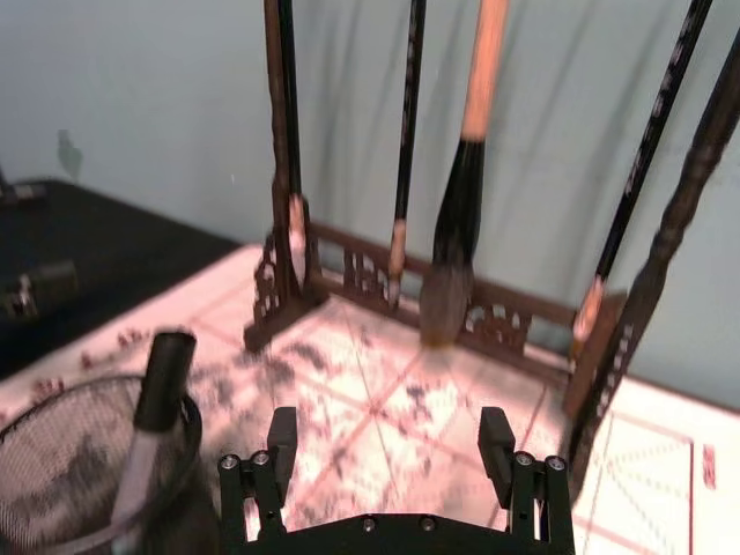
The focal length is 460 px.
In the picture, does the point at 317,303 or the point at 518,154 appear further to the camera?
the point at 317,303

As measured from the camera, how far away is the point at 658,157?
0.302 m

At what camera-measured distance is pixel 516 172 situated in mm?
353

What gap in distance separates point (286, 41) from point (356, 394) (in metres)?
0.249

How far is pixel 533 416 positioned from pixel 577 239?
0.139 meters

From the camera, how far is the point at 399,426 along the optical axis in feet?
1.069

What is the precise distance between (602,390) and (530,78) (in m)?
0.215

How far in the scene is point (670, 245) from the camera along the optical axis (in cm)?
21.7

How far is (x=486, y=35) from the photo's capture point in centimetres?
21.2

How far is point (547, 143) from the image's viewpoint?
33.2 cm

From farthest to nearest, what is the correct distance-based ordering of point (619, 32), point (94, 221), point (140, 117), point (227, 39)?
1. point (94, 221)
2. point (140, 117)
3. point (227, 39)
4. point (619, 32)

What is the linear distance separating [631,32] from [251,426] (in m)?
0.360

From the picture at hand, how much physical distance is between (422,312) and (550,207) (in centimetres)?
14.6

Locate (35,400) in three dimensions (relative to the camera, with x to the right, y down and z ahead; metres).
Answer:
(-0.252, 0.094, 0.343)

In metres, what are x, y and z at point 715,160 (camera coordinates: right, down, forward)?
(0.150, -0.051, 0.194)

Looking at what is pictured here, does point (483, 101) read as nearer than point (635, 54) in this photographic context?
Yes

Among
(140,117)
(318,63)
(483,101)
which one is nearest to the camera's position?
(483,101)

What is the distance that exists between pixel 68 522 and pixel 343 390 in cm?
18.7

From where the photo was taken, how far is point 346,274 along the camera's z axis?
1.153 feet

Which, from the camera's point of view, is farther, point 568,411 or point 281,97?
point 281,97

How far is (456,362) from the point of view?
1.258ft

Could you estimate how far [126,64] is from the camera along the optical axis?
0.520 m

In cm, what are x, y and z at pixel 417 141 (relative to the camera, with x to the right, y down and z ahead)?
(4.3, -11.5, 38.6)
